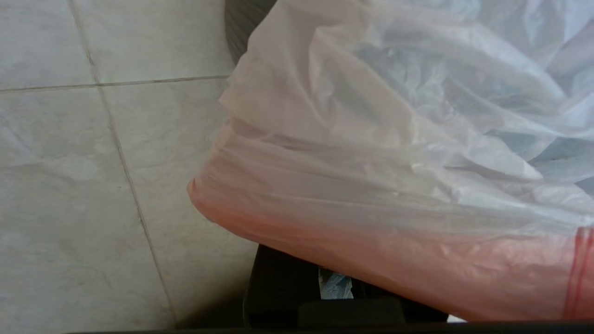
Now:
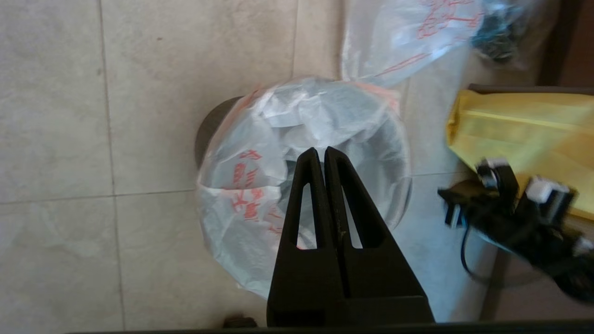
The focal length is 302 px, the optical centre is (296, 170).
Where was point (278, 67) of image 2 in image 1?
out of view
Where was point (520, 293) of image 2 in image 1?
out of view
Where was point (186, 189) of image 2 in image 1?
[217, 74]
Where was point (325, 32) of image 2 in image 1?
out of view
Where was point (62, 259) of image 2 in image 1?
[47, 184]
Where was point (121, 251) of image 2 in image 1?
[131, 171]
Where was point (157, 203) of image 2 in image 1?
[172, 97]
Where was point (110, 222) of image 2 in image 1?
[104, 129]
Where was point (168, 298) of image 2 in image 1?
[207, 228]
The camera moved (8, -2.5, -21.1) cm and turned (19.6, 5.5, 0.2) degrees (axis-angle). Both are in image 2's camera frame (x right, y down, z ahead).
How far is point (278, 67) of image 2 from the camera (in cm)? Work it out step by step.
In image 1: out of view, so can't triangulate
Estimated depth ≈ 55.7 cm
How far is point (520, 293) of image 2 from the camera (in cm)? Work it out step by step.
In image 1: out of view, so can't triangulate
Estimated depth ≈ 98.8 cm
